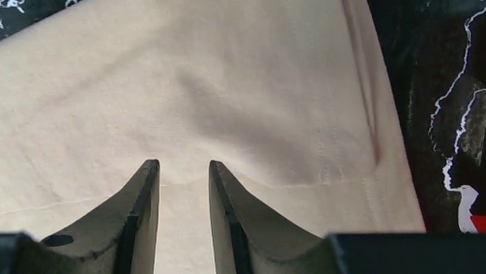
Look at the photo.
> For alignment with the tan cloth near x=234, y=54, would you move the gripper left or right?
The answer is right.
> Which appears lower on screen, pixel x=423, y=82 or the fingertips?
In the shot, the fingertips appear lower than pixel x=423, y=82.
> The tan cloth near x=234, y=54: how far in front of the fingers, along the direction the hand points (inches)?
2.3in in the pointing direction.
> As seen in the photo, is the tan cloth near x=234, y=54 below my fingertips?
No.
